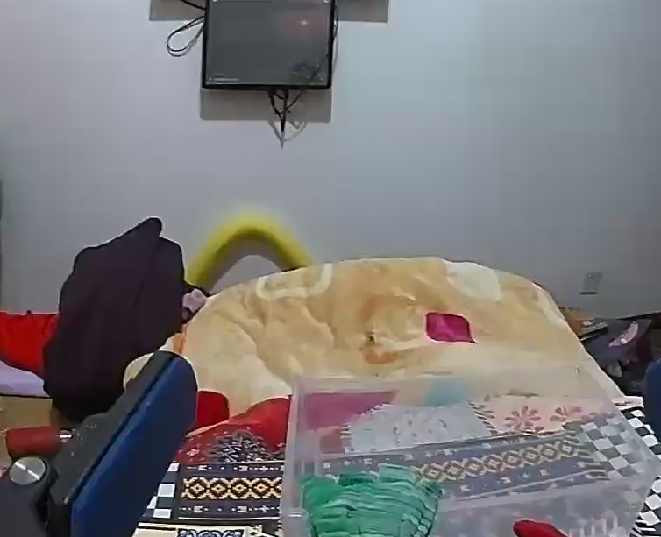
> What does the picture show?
A clear plastic bin with green fabric in it sits on patterned cloth, with a yellowish blanket behind it and a dark screen on the wall.
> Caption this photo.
Clear bin in front of a blanket
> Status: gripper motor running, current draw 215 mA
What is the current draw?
215 mA
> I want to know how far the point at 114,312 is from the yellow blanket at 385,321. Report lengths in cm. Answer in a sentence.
I'd say 49 centimetres.
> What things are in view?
Clear bin, green cloth, blanket, patterned cloth, dark fabric, yellow arch, wall screen, gripper
